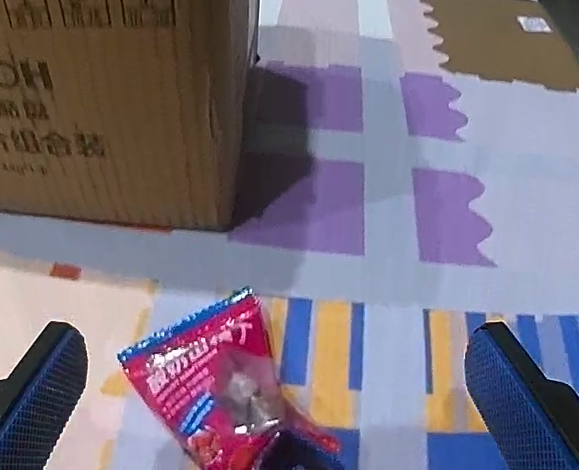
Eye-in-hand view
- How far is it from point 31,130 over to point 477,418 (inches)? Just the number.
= 8.2
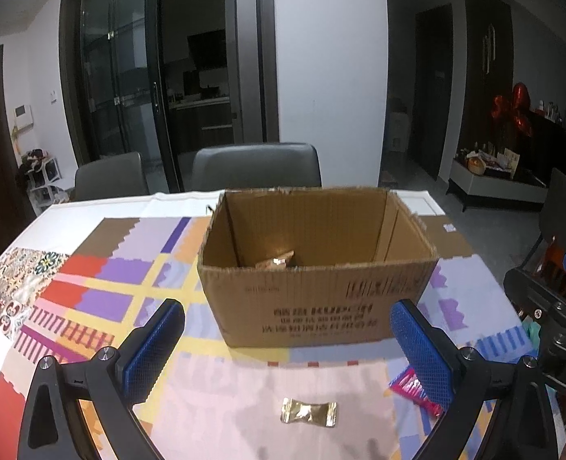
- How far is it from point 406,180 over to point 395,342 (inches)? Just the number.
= 100.2
